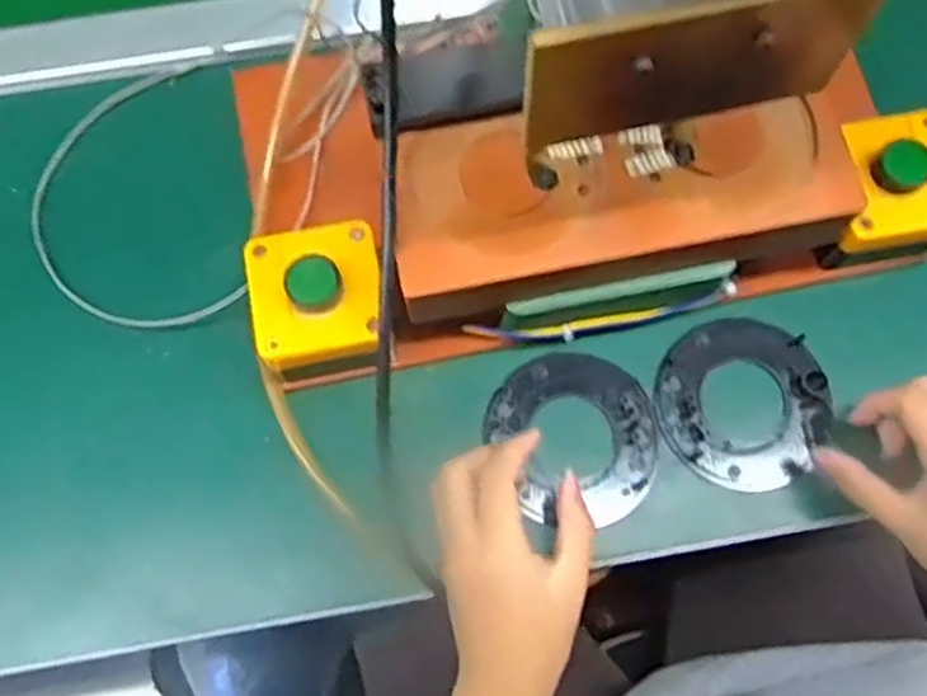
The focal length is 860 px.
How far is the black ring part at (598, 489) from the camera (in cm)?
47.8
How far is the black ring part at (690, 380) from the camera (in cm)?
48.3
